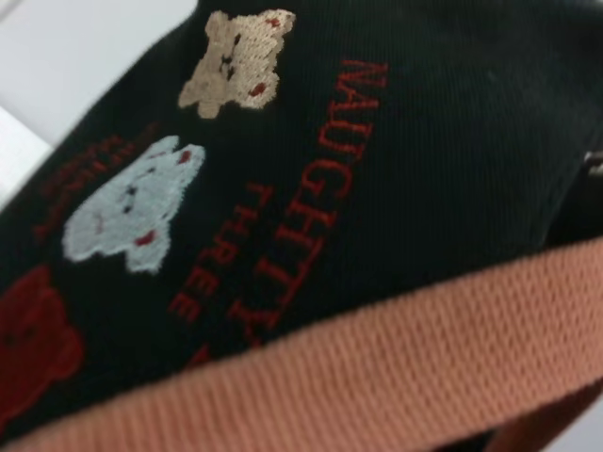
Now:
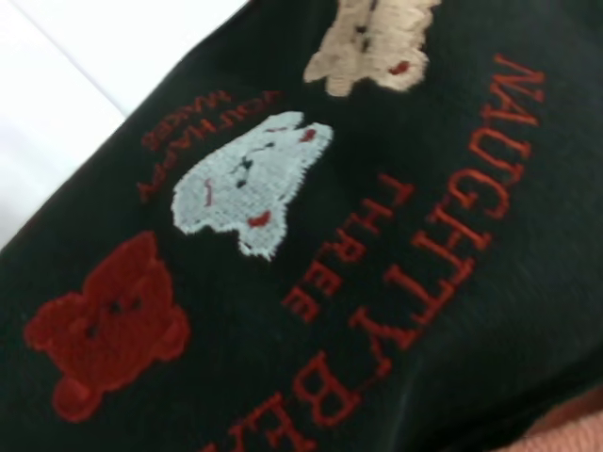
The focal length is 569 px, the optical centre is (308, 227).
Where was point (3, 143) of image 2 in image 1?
out of view
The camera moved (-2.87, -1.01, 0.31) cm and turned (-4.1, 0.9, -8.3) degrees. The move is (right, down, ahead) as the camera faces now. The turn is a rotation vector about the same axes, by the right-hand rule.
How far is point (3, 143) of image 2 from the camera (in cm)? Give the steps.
Same point in image 1: out of view, so can't triangulate
Depth ≈ 58.9 cm
